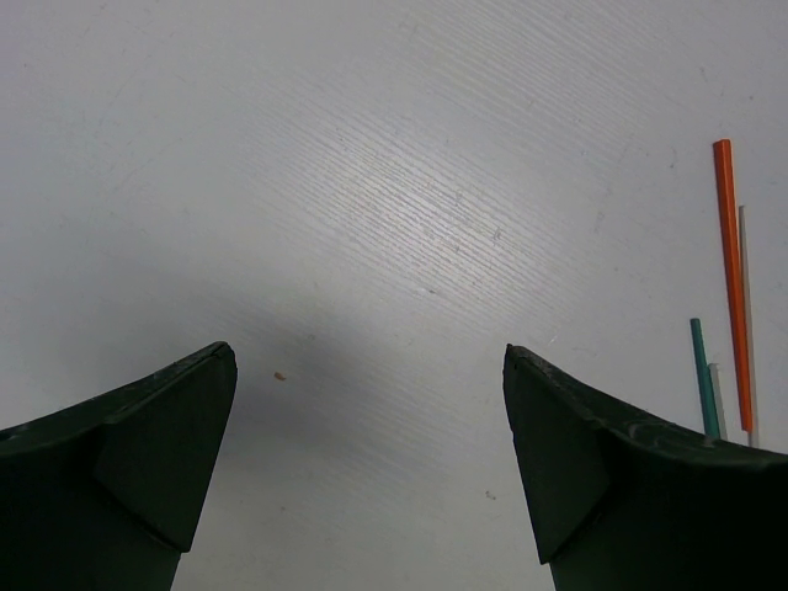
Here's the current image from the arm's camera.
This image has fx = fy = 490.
How far laterally do the gripper fingers have to travel to be aligned with the thin white stick @ column 743, row 245? Give it in mm. Use a full sentence.
=> The side-to-side move that centers the gripper on the thin white stick @ column 743, row 245 is 232mm to the right.
How much does the wrist need to advance for the fingertips to be even with the orange chopstick @ column 723, row 150? Give it in mm. Use a full sentence.
=> Measured along the approach axis, the fingertips are short of the orange chopstick @ column 723, row 150 by 177mm.
In the photo, does the teal chopstick @ column 704, row 376 appear to the left of the hand? True or false?
=> false
how far do the fingers have to go forward to get to the teal chopstick @ column 704, row 376
Give it in mm. Use a full sentence.
=> To be level with the teal chopstick @ column 704, row 376, the gripper must still advance 77mm.
How far must the jaws travel forward to reach the level of the thin white stick @ column 743, row 245? Give it in mm. Use a full sentence.
=> Counting only the direction the gripper points, the thin white stick @ column 743, row 245 is ahead of the jaw tips by 139mm.
Looking at the image, how far left or right of the fingertips is the orange chopstick @ column 723, row 150? Give it in mm. Use a full sentence.
=> The off-center distance of the orange chopstick @ column 723, row 150 from the gripper centerline is 212mm to the right.
